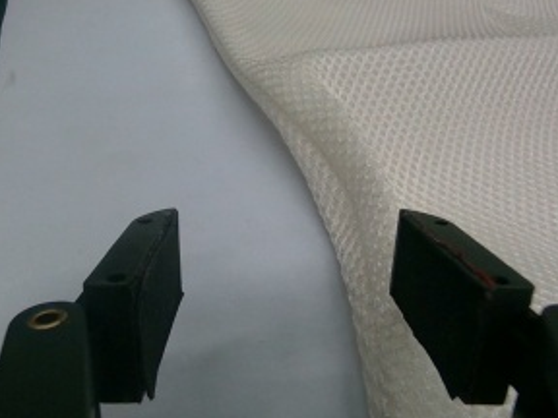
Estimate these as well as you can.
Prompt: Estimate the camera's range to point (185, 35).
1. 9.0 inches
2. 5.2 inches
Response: 1.

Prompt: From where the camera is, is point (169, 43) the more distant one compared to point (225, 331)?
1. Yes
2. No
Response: 1.

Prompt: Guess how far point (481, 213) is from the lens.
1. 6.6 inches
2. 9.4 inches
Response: 1.

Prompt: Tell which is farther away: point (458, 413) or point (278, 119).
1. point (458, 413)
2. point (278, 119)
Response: 2.

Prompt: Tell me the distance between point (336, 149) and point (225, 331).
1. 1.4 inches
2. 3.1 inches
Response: 2.

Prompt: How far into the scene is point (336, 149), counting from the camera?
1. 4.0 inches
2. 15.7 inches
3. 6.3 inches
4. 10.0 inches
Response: 3.

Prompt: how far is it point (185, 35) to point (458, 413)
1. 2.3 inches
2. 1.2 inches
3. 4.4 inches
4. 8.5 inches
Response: 4.

